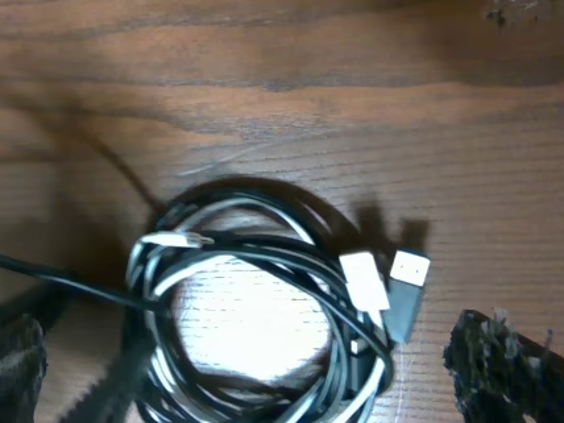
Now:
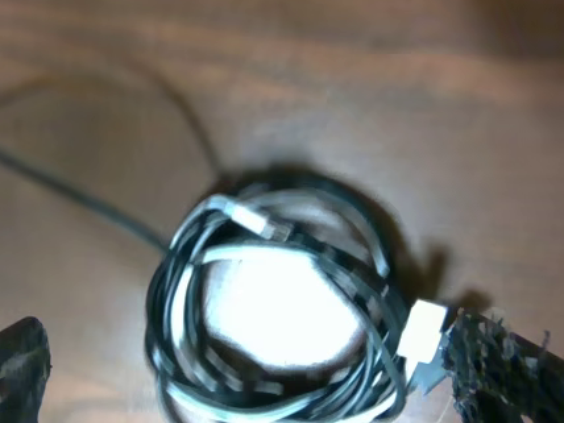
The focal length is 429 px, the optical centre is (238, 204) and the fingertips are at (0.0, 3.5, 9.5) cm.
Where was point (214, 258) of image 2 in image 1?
[167, 286]
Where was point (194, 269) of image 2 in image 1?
[153, 307]
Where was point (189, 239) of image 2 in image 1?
[138, 276]
